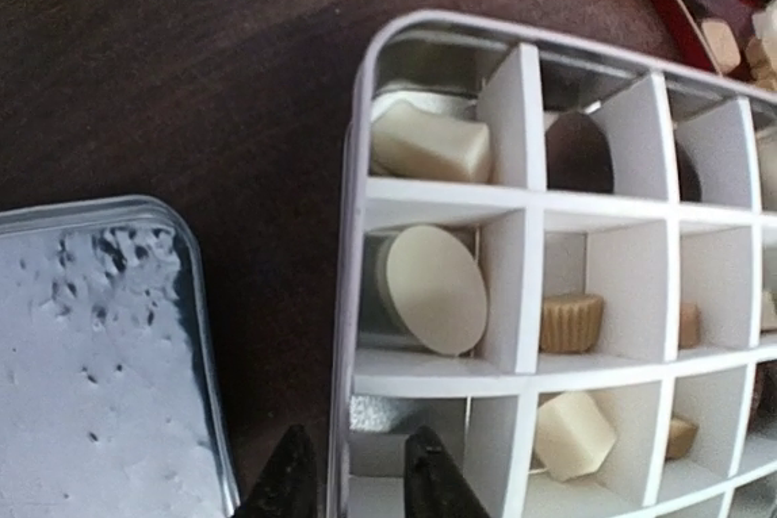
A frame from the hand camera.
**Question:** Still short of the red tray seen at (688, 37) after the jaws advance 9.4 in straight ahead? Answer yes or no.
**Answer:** no

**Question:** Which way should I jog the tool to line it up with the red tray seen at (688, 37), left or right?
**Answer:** right

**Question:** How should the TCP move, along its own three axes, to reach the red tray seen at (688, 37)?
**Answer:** right: 6.0 in / up: 3.7 in / forward: 4.8 in

